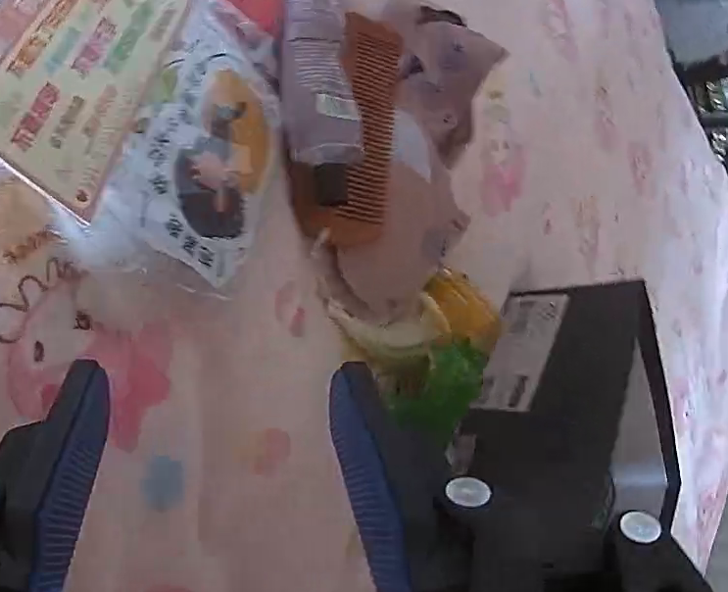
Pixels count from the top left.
Operator: Which one is more distant from the lens: the surface at [215, 128] or the surface at [63, 49]?
Robot: the surface at [215, 128]
Operator: Next: the surface at [547, 395] or the surface at [133, 510], which is closer to the camera?
Robot: the surface at [133, 510]
Operator: camera to the surface at [508, 275] distance pls
Robot: roughly 0.426 m
Operator: what depth is the surface at [502, 190] at
Robot: roughly 0.408 m
Operator: Please tell me the depth of the surface at [276, 295] as seen from the camera.
Robot: roughly 0.249 m
Operator: Can you measure the surface at [133, 510] to the surface at [547, 395]?
Robot: roughly 0.260 m
